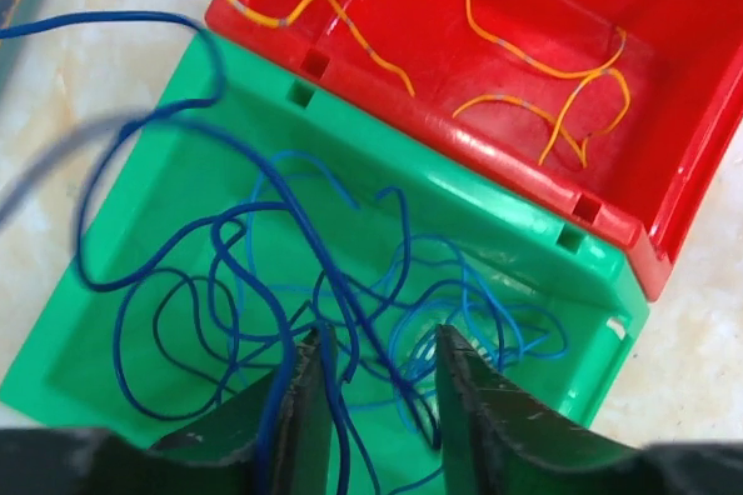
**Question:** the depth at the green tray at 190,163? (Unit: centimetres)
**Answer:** ~16.1 cm

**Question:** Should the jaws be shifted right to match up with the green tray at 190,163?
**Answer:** no

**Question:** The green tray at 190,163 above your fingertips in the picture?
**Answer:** yes

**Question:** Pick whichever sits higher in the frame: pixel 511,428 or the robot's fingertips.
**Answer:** the robot's fingertips

